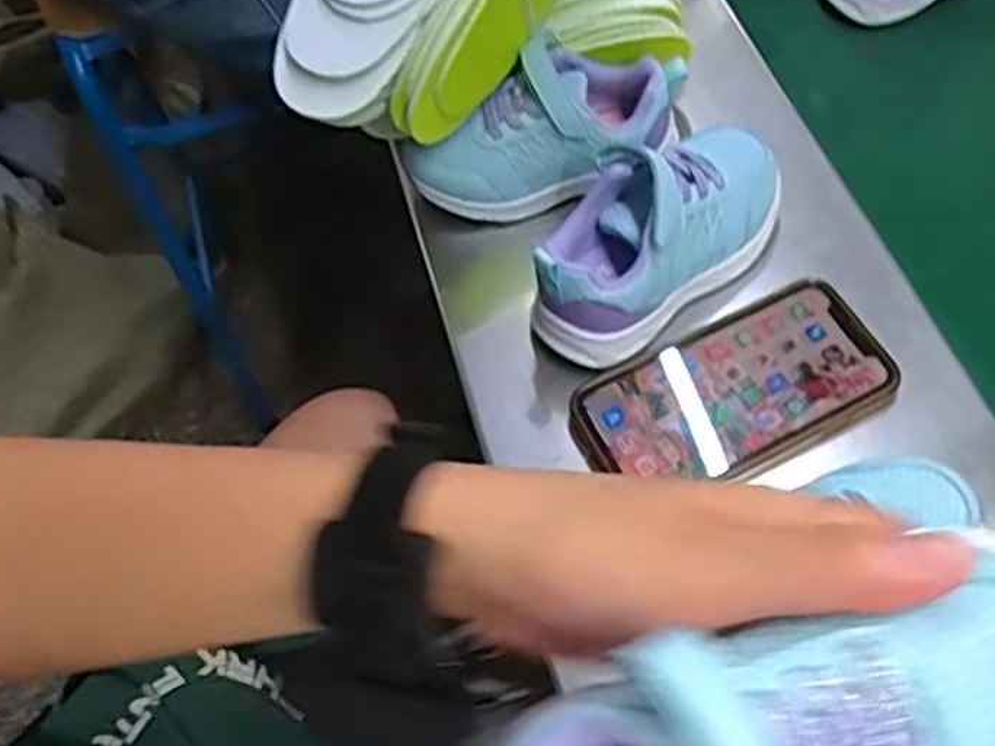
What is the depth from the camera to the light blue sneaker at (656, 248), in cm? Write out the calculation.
Opposite edges: (531, 327), (770, 148)
Real size across the view ≈ 15.2 cm
Size in the image = √((770 − 531)² + (327 − 148)²) = 299 px
Focal length ≈ 900 px
Distance = focal length × real size ÷ size in the image = 900 × 15.2 ÷ 299 = 45.8 cm
